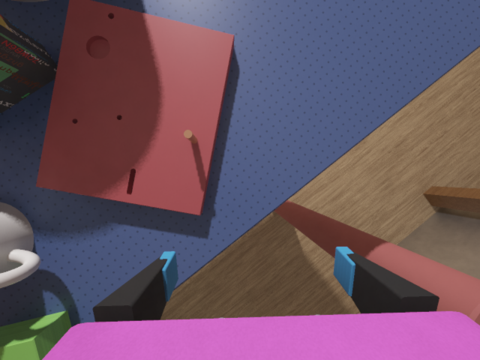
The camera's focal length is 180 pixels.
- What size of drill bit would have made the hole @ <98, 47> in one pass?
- about 2 cm
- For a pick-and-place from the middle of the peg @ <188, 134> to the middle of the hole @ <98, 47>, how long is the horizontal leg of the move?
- about 12 cm
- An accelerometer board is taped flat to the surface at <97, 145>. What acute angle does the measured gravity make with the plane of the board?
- about 90°
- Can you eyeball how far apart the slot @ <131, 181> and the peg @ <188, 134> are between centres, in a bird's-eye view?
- about 7 cm
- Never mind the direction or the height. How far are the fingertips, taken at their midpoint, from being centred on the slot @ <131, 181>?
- about 12 cm
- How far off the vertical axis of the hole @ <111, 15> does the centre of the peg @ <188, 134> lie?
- about 13 cm
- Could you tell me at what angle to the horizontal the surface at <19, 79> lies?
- about 90°
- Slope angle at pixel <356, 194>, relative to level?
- about 0°
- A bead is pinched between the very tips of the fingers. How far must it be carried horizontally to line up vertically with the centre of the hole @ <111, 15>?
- about 23 cm
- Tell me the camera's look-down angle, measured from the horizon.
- about 86°
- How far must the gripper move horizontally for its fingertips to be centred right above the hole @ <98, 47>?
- about 21 cm
